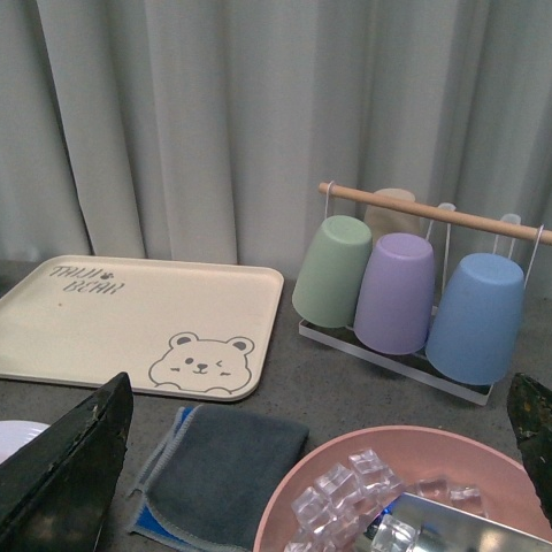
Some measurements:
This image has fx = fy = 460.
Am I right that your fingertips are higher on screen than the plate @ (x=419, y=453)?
yes
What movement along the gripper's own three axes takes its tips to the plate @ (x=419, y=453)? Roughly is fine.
right: 4 in, down: 8 in, forward: 6 in
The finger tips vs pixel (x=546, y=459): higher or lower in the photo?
higher
